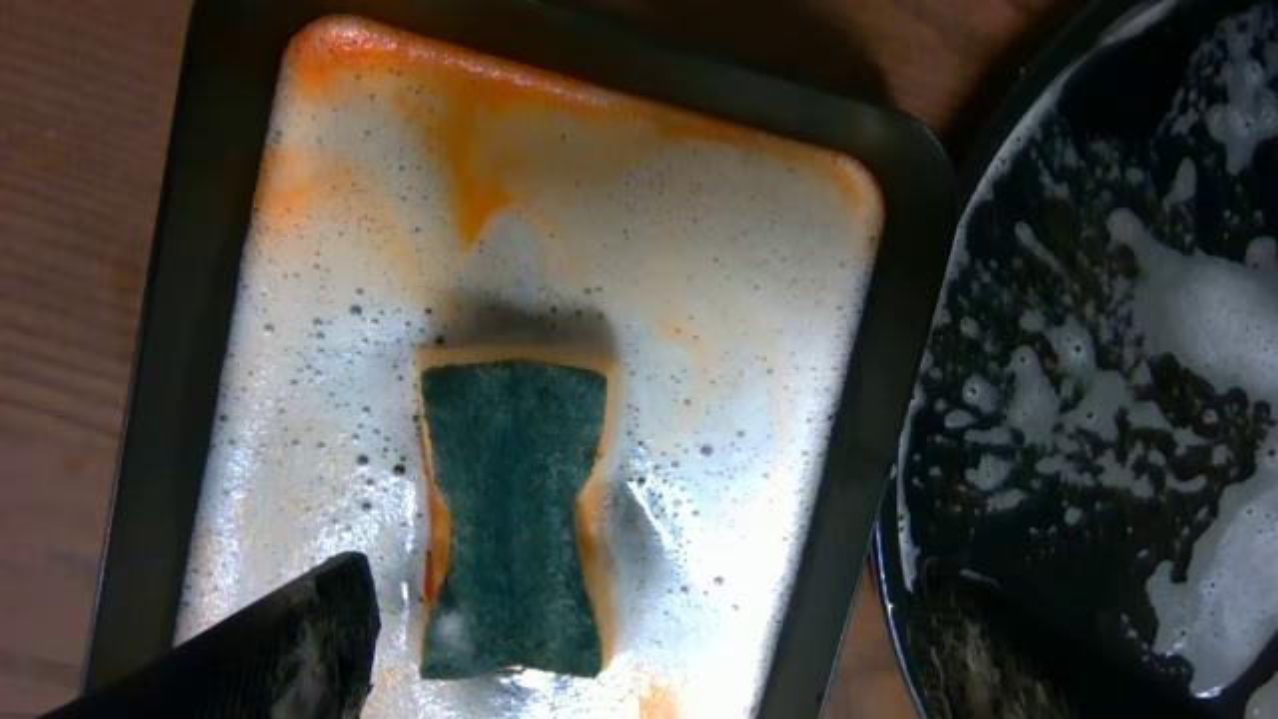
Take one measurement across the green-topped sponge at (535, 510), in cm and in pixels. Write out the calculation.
Physical size ≈ 4.8 cm
Endpoints: (430, 512), (603, 510)
Apparent size = sqrt((603 - 430)^2 + (512 - 510)^2) = 173 px
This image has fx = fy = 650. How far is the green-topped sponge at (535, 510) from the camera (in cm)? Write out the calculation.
Distance = focal length * physical size / apparent size = 650 * 4.8 / 173 = 18.0 cm
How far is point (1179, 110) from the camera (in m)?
0.21
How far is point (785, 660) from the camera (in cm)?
20.4
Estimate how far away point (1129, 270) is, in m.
0.22
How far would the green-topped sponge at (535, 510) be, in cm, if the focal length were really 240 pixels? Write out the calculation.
Distance = focal length * physical size / apparent size = 240 * 4.8 / 173 = 6.7 cm
